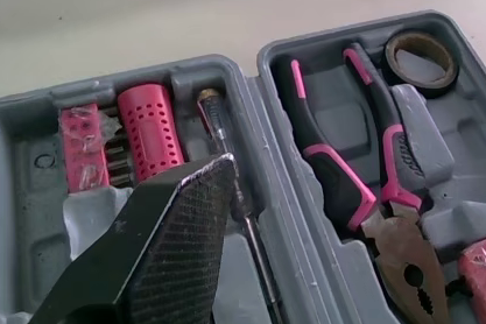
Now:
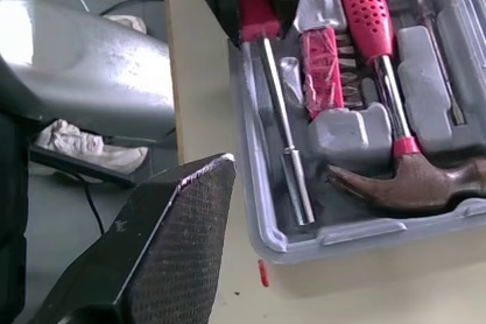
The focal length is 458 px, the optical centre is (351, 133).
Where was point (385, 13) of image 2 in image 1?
hidden
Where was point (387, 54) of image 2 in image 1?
hidden
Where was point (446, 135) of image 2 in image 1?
out of view
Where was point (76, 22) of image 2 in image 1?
out of view
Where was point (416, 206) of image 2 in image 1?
out of view
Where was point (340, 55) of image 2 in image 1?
hidden
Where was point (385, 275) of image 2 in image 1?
out of view
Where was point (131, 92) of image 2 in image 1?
out of view
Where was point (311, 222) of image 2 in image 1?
out of view
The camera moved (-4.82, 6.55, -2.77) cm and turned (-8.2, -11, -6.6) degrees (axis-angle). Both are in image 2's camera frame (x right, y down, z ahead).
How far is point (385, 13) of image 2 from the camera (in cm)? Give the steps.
Match in image 1: hidden, so can't triangulate
Depth by eye ~ 23.3 cm
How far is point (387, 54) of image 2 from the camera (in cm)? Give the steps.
Match in image 1: hidden, so can't triangulate
Depth by eye ~ 22.4 cm
